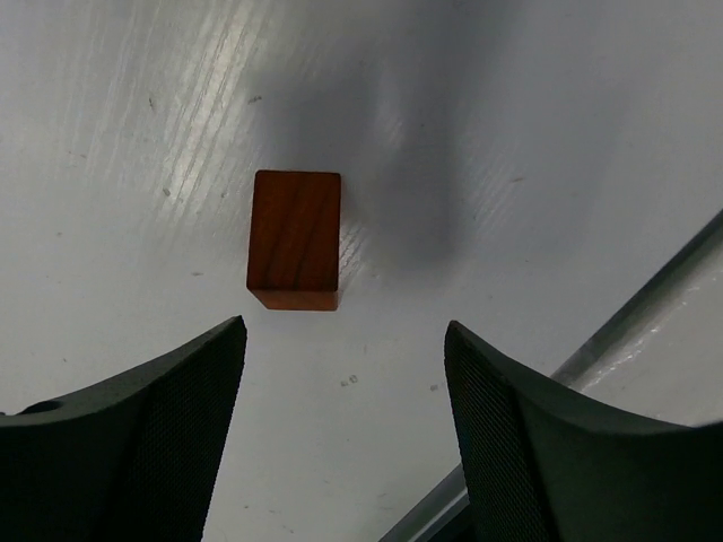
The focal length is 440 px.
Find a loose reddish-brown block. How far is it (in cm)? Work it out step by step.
Position in the image: (295, 239)
Opposite edges: (250, 239), (339, 242)
Apparent size = sqrt((339 - 250)^2 + (242 - 239)^2) = 89 px
Actual size ≈ 2.9 cm
Depth = focal length * actual size / apparent size = 440 * 2.9 / 89 = 14.3 cm
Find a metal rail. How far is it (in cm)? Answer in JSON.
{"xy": [633, 316], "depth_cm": 18.7}
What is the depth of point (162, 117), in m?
0.141
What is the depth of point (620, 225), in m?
0.165
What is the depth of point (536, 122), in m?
0.144
